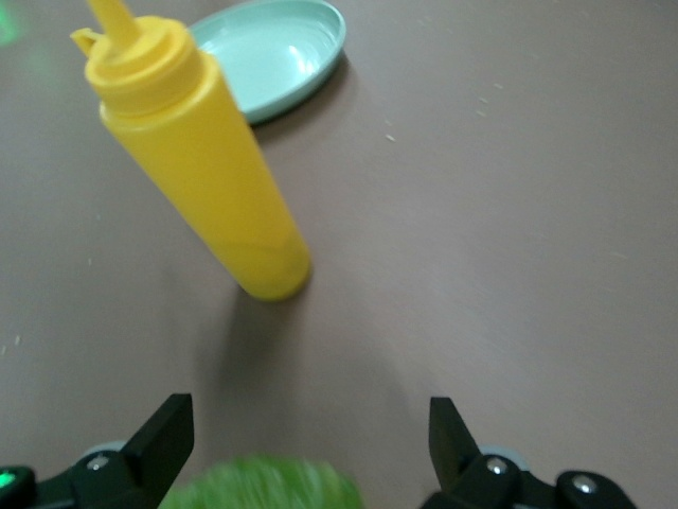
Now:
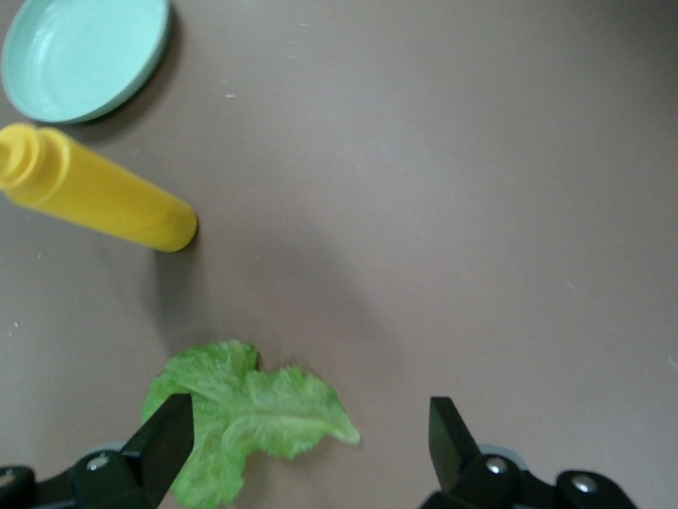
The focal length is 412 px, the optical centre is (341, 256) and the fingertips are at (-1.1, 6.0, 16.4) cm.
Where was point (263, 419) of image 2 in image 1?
out of view
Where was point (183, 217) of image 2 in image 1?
[299, 256]
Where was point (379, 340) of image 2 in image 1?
out of view
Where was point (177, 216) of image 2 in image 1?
[294, 250]
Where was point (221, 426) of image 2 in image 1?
out of view
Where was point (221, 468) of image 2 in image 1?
out of view
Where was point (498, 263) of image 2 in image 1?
out of view
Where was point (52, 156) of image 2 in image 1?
[194, 64]
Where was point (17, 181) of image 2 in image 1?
[128, 79]
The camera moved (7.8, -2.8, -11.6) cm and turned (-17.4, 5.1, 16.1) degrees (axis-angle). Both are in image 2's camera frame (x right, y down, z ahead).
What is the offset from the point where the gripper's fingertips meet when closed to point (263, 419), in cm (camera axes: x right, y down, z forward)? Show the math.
In image 1: out of view, so can't triangulate
Estimated depth: about 28.8 cm
Right of the camera = (x - centre x) * depth / focal length = (263 - 341) * 28.8 / 412 = -5.5 cm
Down from the camera = (y - centre y) * depth / focal length = (419 - 256) * 28.8 / 412 = 11.4 cm
Offset = (right, down, depth) - fingertips = (-5.5, 11.4, 28.8) - (-1.1, 6.0, 16.4) = (-4.4, 5.4, 12.4) cm
Between the fingers? no
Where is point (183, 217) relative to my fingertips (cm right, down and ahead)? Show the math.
In image 1: (299, 256)
Lens distortion: small
With the camera's turn undone = (299, 256) rotated by (17.4, -5.1, -16.1) degrees = (243, 146)
Disparity in y = 146 - 217 = -71 px
Pixels from centre = 146 - 256 = -110 px
Depth = (focal length * move down - pixels from centre * move ahead) / disparity = (412 * (-2.8) - (-110) * (-11.6)) / (-71) = (-1153.6 - 1276) / (-71) = -2429.6 / (-71) = 34.2 cm
Right of the camera = (x - centre x) * depth / focal length = (183 - 341) * 34.2 / 412 = -13.1 cm
Down from the camera = (y - centre y) * depth / focal length = (217 - 256) * 34.2 / 412 = -3.2 cm
Offset = (right, down, depth) - fingertips = (-13.1, -3.2, 34.2) - (-1.1, 6.0, 16.4) = (-12.0, -9.2, 17.8) cm
Between the fingers? no
